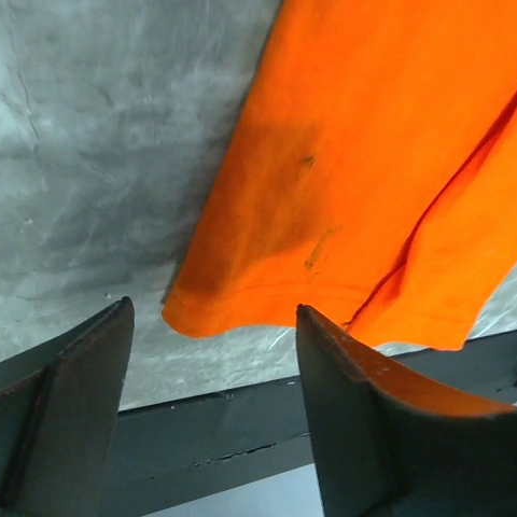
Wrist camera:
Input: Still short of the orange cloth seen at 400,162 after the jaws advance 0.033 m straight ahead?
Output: yep
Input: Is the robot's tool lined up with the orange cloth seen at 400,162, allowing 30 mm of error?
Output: nope
